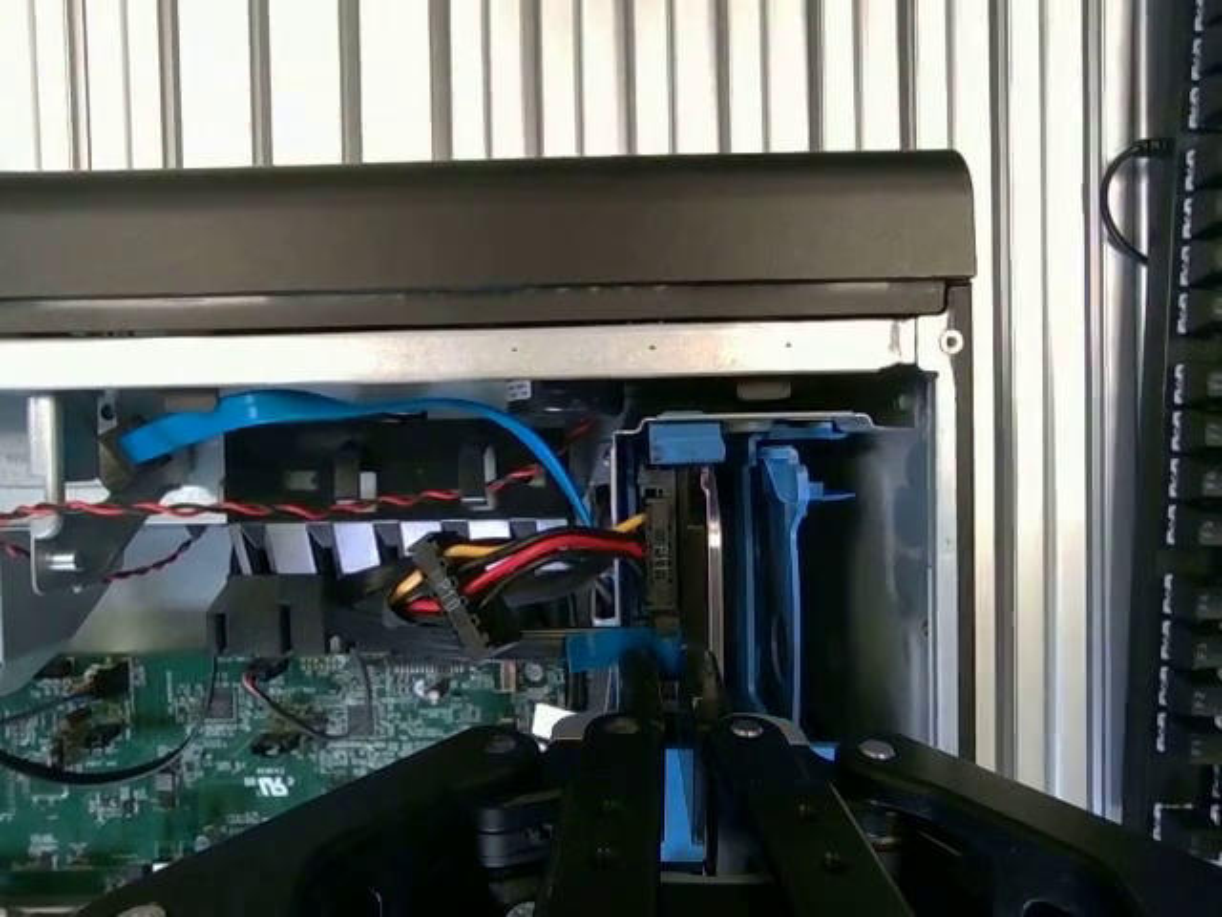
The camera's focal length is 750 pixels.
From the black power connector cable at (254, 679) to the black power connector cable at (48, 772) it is 9 centimeters.
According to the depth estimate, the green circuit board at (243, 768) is 31 centimeters from the camera.
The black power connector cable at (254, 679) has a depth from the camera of 30 centimeters.
